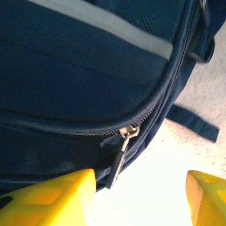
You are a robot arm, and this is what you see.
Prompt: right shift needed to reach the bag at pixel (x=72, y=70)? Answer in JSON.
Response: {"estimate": false}

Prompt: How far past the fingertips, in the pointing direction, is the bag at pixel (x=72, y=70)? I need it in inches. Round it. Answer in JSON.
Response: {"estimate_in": 1}

